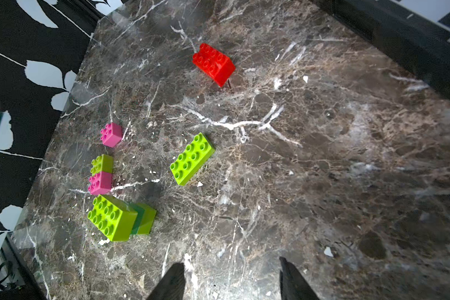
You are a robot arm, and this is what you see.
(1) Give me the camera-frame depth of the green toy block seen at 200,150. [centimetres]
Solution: 23 centimetres.
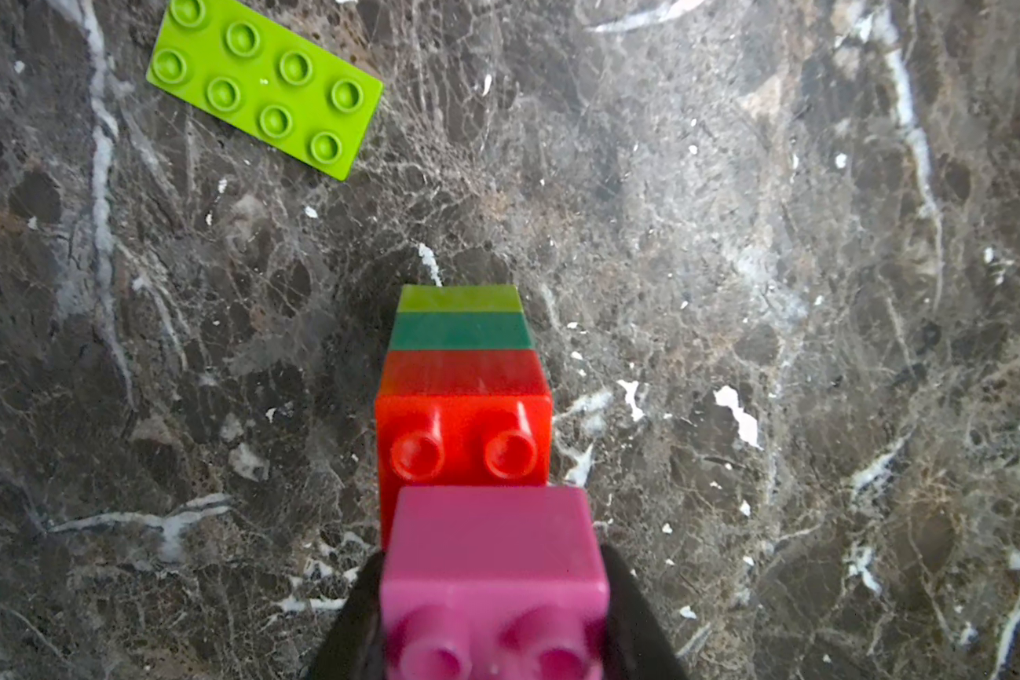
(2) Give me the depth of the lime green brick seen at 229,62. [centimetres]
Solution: 16 centimetres.
